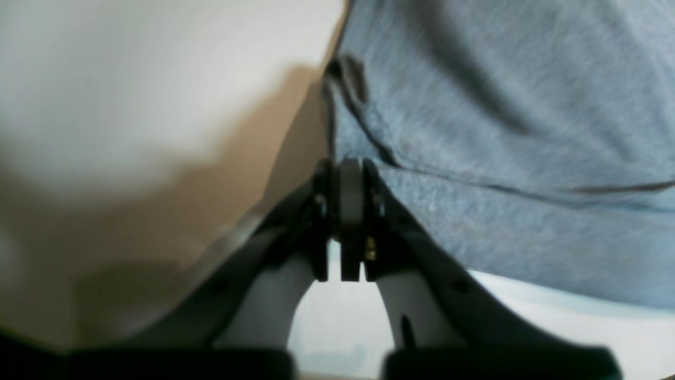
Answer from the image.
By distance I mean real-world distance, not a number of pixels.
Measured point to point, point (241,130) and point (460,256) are 13.8 centimetres apart.
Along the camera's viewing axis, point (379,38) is 16.4 centimetres out.
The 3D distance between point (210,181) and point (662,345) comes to 29.7 centimetres.
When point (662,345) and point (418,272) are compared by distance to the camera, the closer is point (418,272).
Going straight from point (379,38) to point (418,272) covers 14.4 centimetres.
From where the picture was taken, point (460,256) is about 16.1 centimetres away.
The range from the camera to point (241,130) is 15.2 centimetres.
